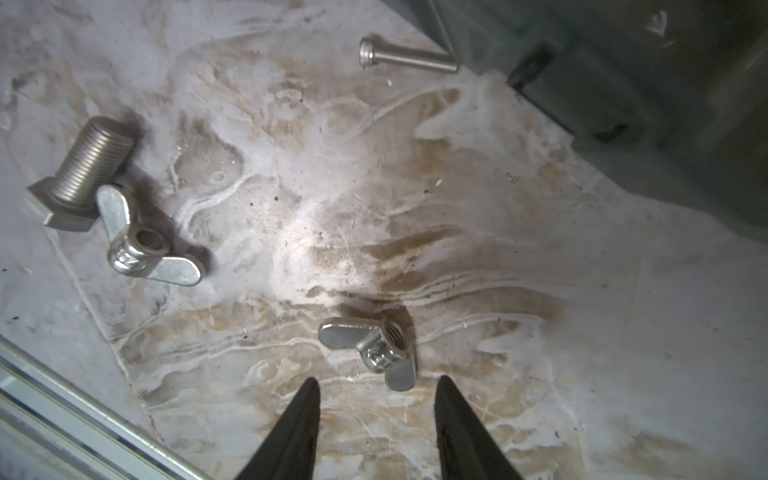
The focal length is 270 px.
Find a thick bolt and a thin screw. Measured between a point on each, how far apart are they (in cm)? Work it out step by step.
Thick bolt: at (62, 197), depth ~ 11.9 cm
Thin screw: at (374, 52), depth ~ 9.9 cm
Difference across the image ~ 14.6 cm
Depth difference = 11.9 - 9.9 = 2.0 cm
Distance = sqrt(difference across the image**2 + depth difference**2) = sqrt(14.6**2 + 2.0**2) = 14.7 cm
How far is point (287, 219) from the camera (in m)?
0.12
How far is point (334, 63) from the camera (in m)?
0.10
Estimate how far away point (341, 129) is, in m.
0.11
